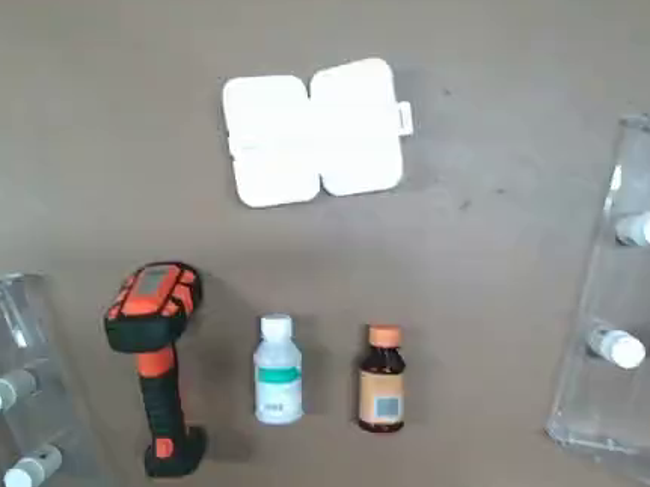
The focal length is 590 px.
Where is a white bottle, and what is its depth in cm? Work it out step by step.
Pixel: (275, 356)
Endpoints: (276, 314), (279, 424)
Apparent size = √((279 − 276)² + (424 − 314)²) = 110 px
Physical size ≈ 10.3 cm
Depth = focal length × physical size / apparent size = 590 × 10.3 / 110 = 55.2 cm
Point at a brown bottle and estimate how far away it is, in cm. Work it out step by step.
Pixel: (383, 364)
Endpoints: (380, 432), (383, 326)
Apparent size = √((383 − 380)² + (432 − 326)²) = 106 px
Physical size ≈ 10.0 cm
Depth = focal length × physical size / apparent size = 590 × 10.0 / 106 = 55.7 cm
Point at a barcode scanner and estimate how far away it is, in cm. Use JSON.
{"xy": [159, 299], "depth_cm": 49.1}
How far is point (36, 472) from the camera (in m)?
0.569
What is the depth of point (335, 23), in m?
0.519
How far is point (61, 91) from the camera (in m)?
0.540
